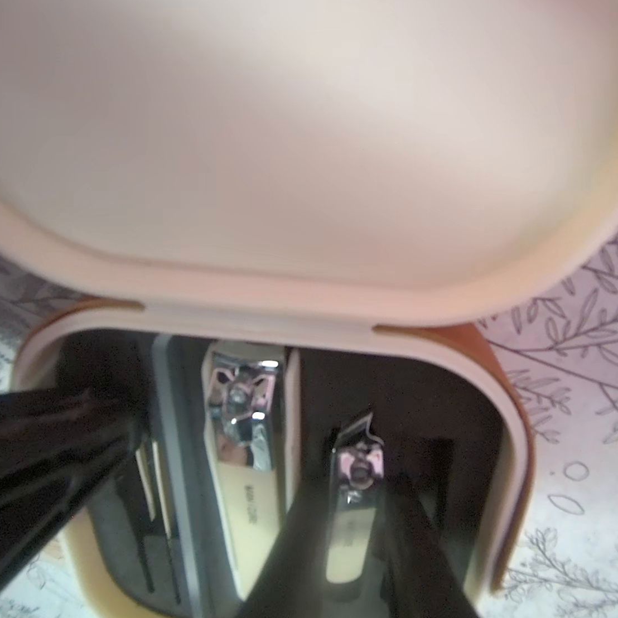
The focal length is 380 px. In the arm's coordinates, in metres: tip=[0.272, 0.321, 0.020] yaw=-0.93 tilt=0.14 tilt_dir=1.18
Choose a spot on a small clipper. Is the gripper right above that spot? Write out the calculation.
Small clipper: pixel (357, 466)
Going straight down, the gripper lands at: (355, 503)
Offset right in the image: about 0.001 m
Offset up in the image: about 0.014 m
Image right, in the arm's axes = (cos(yaw), sin(yaw)) = (cos(-0.93), sin(-0.93)) = (0.598, -0.802)
Image up, in the arm's axes = (-sin(yaw), cos(yaw)) = (0.802, 0.598)
Move = offset right * image right + offset up * image up = 0.001 * (0.598, -0.802) + 0.014 * (0.802, 0.598) = (0.012, 0.008) m
New position = tip + move = (0.272, 0.321) + (0.012, 0.008) = (0.284, 0.329) m
Distance to move = sqrt(0.012^2 + 0.008^2) = 0.014 m
Lined up (within 0.02 m)? 0.014 < 0.02, so yes
